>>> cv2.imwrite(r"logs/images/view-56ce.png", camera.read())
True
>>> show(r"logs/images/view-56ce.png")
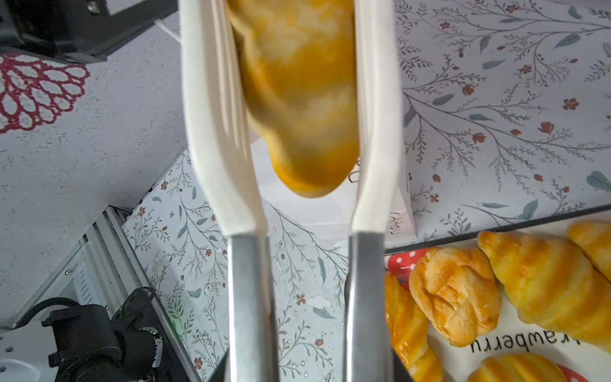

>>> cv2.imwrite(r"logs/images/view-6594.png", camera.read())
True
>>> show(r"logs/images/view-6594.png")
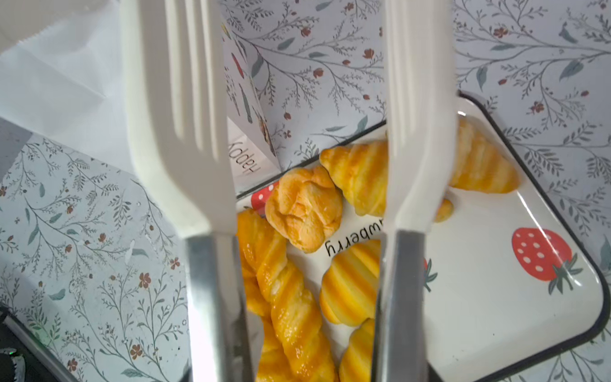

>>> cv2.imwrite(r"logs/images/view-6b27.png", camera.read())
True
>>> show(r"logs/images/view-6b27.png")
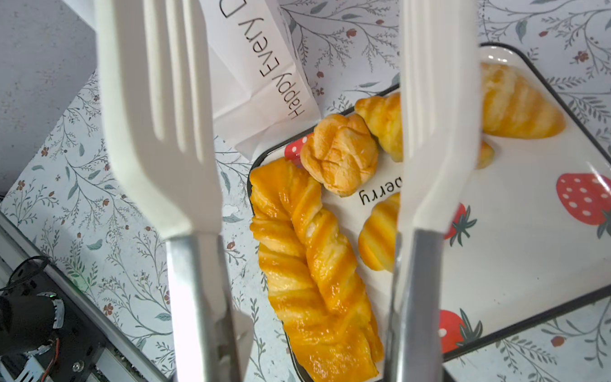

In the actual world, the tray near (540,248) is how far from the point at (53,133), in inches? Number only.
28.9
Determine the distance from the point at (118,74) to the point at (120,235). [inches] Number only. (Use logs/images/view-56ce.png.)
11.2
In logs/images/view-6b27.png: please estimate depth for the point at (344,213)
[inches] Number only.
14.0
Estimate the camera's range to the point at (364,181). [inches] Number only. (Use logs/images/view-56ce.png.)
2.4
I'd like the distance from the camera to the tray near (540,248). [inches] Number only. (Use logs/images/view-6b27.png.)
11.4
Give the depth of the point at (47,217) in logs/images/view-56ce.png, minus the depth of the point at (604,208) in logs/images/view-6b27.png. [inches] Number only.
11.9
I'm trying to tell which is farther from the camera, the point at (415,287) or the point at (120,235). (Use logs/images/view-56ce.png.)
point at (120,235)
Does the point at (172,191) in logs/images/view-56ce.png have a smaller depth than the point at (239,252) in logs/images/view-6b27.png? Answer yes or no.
no
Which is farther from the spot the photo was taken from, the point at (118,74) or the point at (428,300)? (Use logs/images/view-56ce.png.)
point at (118,74)
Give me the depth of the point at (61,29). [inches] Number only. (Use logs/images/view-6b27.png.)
22.0
